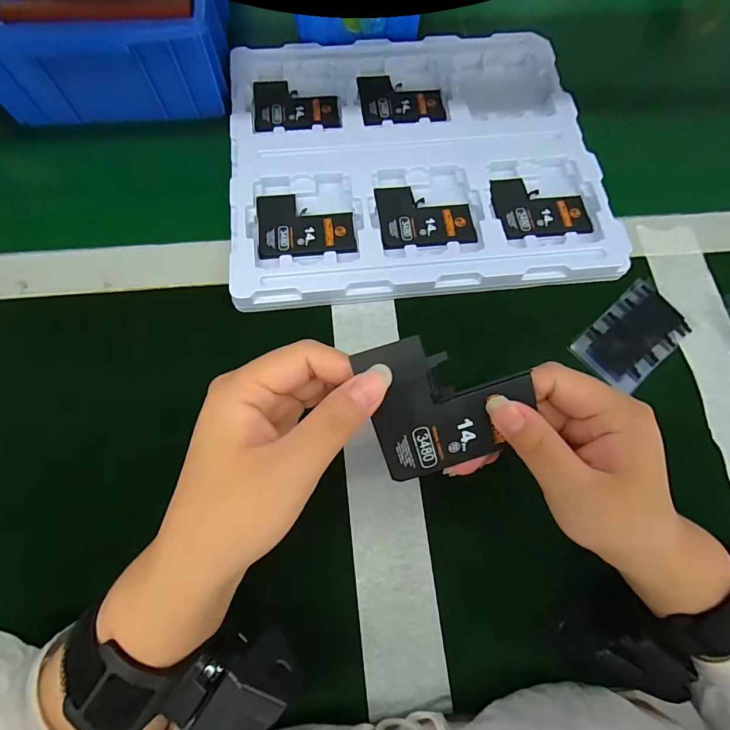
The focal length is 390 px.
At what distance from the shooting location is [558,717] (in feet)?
0.62

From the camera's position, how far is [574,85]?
115.2 cm

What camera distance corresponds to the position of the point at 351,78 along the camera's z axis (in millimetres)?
390

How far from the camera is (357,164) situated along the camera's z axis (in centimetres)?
34.8

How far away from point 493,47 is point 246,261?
352 mm

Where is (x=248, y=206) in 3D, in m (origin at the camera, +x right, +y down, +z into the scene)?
(-0.097, -0.132, 0.328)

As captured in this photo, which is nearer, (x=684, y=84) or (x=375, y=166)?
(x=375, y=166)

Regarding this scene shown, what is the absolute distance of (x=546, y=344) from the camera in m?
0.32

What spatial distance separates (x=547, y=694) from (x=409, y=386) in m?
0.18

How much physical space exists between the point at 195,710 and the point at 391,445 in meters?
0.15

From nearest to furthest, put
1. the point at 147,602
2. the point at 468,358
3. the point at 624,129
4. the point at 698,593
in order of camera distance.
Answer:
the point at 147,602, the point at 698,593, the point at 468,358, the point at 624,129

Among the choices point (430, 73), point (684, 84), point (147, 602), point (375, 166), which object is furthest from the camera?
point (684, 84)

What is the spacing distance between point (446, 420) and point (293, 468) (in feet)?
0.25

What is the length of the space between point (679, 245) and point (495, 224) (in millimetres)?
173

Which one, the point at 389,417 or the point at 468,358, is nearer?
the point at 389,417

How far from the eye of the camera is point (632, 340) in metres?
0.32

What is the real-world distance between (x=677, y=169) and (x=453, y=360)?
1373 mm

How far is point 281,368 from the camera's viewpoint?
171 mm

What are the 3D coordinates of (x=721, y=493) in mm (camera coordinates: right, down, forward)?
(263, 95, 289)

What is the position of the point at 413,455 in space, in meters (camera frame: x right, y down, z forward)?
(0.024, 0.045, 0.192)

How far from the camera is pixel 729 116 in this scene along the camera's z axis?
1013 mm

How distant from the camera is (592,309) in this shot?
0.33m

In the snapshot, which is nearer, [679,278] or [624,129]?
[679,278]
